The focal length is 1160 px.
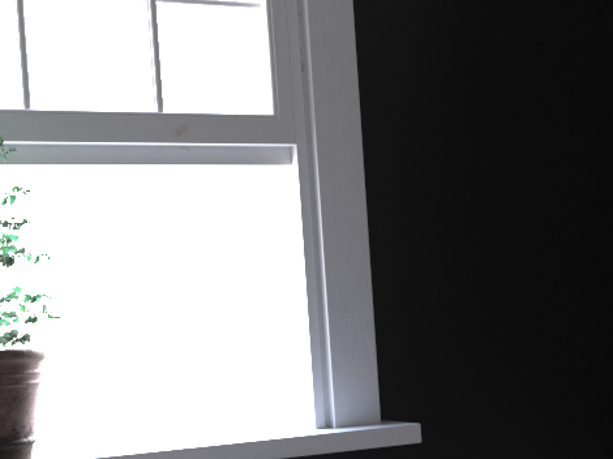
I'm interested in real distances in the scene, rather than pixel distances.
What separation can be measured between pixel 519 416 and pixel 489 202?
2.74 ft

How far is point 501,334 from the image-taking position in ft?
14.5

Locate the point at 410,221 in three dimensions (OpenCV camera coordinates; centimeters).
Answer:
(39, -3, 431)

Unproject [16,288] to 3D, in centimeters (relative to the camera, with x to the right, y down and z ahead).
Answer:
(-89, 19, 362)

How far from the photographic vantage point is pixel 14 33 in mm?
3756

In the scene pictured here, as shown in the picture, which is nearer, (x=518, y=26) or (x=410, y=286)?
(x=410, y=286)

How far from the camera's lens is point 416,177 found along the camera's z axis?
14.3ft

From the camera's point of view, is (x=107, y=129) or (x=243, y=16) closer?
(x=107, y=129)

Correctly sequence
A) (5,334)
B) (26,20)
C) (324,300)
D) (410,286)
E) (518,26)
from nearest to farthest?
(5,334) → (26,20) → (324,300) → (410,286) → (518,26)

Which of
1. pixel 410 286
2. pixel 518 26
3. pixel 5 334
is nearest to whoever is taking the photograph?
pixel 5 334

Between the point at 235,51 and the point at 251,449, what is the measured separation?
1.35m

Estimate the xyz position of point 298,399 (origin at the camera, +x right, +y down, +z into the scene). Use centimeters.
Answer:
(-3, 64, 434)

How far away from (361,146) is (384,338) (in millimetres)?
701

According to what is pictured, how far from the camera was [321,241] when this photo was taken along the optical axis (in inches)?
159

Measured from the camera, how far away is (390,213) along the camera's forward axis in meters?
4.29

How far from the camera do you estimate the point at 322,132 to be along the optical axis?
13.3 feet

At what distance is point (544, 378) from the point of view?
4468 mm

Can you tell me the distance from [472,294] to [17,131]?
1.76 m

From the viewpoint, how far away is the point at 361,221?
4085mm

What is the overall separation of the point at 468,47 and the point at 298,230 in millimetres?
1046

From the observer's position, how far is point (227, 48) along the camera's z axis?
4.02 meters

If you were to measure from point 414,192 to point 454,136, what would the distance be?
28 centimetres

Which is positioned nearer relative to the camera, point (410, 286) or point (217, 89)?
point (217, 89)
